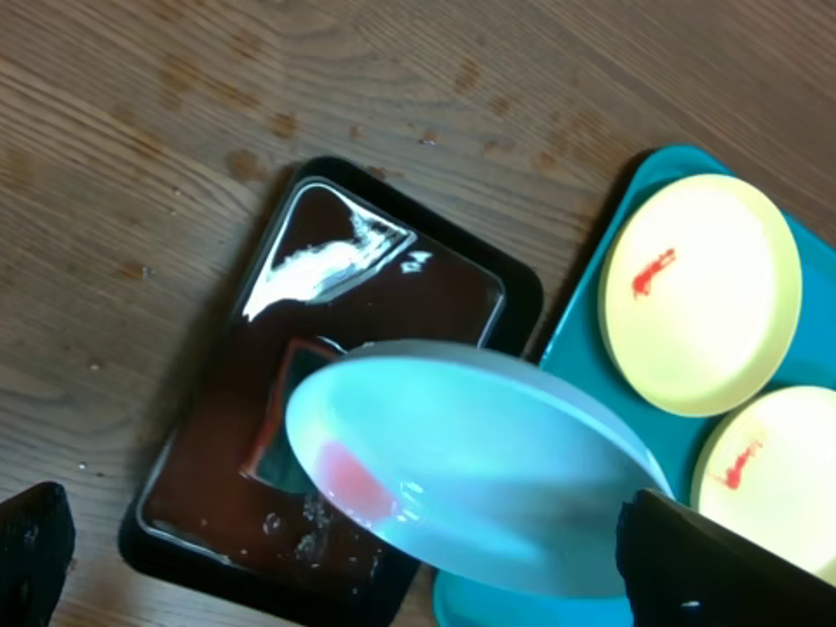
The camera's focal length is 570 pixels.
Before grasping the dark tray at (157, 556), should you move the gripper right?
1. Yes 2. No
2
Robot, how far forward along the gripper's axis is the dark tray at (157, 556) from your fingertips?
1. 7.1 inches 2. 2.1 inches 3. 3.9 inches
1
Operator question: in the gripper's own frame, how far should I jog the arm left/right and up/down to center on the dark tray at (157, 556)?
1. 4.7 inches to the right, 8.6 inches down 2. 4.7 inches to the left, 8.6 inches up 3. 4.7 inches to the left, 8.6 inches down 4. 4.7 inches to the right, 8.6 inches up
3
